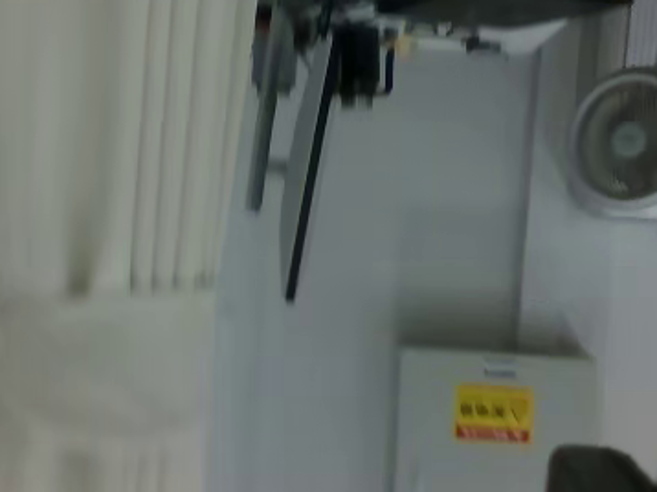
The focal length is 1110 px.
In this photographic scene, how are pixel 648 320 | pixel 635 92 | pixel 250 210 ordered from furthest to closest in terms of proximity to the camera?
1. pixel 648 320
2. pixel 635 92
3. pixel 250 210

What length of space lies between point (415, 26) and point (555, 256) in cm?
118.6

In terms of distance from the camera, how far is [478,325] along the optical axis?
3.202m

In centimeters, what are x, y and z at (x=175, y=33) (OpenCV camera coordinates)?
(-10.2, -14.2, 73.7)

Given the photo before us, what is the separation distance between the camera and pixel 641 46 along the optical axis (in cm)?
250.4

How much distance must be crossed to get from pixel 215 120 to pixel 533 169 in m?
2.457

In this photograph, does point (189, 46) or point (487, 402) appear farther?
point (487, 402)

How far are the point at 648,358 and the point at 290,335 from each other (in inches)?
38.85

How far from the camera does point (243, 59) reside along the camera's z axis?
803 millimetres

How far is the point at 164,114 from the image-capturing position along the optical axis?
2.444 ft

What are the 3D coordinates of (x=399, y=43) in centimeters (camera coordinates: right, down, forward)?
(14.6, -42.2, 232.9)

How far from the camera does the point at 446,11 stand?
5.935ft

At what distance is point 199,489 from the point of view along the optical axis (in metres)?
0.823

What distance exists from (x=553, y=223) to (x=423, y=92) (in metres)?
0.512

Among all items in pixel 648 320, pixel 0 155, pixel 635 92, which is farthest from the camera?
pixel 648 320

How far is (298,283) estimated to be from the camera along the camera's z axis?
5.515 feet

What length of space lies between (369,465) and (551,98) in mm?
1159

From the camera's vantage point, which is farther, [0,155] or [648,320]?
[648,320]

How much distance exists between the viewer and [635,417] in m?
3.160

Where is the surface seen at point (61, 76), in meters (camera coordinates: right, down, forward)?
(-0.173, -0.110, 0.711)

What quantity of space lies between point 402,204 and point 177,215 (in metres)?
2.458

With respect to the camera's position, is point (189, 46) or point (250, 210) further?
point (250, 210)

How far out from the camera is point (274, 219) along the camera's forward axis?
2.070 meters
